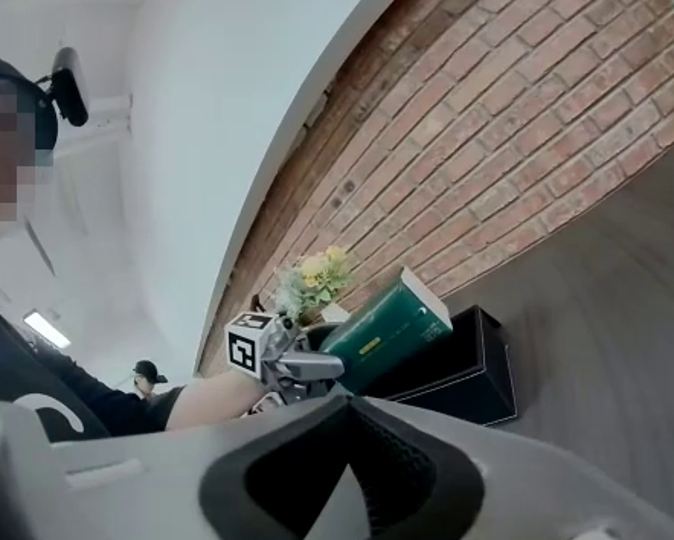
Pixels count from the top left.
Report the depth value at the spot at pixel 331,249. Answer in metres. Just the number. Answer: 0.586
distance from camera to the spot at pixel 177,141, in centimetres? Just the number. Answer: 86.6
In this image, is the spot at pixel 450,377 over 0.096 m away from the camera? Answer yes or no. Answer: Yes
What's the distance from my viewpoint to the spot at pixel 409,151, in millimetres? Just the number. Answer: 538
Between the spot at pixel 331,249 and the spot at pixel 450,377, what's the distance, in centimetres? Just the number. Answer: 43.8
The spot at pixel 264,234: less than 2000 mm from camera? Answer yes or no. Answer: Yes
